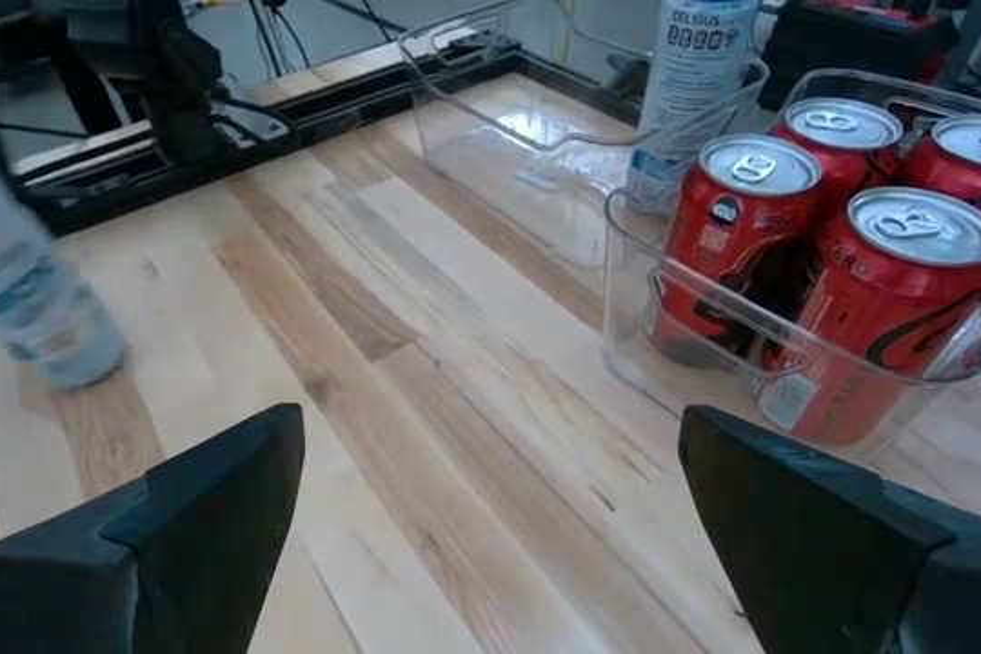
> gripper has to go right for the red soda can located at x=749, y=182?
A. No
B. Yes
B.
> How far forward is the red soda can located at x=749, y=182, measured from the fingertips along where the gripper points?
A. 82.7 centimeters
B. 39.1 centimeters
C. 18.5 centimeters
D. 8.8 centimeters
C.
